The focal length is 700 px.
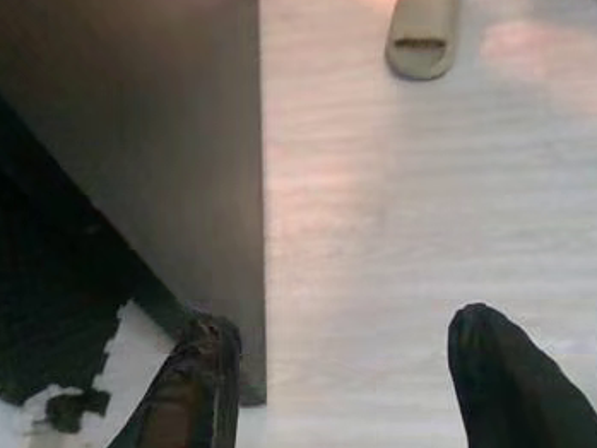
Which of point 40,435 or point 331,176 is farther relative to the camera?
point 331,176

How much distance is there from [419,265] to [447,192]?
11.0 cm

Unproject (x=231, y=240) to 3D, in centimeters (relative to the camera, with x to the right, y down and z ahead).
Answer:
(-7.3, 1.8, 77.1)

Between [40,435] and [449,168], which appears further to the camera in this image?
[449,168]

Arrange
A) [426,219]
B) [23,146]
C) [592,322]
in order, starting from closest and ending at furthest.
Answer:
[23,146] → [592,322] → [426,219]

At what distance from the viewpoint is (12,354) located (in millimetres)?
721

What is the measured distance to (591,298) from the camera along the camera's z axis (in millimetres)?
783

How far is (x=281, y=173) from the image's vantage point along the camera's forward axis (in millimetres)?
976

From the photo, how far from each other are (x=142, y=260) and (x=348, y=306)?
373 millimetres

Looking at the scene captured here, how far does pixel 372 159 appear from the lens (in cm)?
95.3

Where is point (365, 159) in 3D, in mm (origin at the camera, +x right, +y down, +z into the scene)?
(89, -85, 955)

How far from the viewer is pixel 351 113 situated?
100.6 cm

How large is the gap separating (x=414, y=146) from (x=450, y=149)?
0.047m

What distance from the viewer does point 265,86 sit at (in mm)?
1077

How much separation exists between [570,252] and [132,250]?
0.533 metres

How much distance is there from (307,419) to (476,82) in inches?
20.35

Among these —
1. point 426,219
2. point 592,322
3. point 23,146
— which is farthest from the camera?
point 426,219

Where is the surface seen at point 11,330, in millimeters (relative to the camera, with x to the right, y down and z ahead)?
(-302, 112, 723)

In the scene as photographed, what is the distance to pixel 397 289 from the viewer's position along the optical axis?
83.9 centimetres

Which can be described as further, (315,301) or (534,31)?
(534,31)

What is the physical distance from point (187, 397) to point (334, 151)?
908mm

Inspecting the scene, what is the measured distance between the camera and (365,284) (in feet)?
2.797

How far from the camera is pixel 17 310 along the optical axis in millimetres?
733
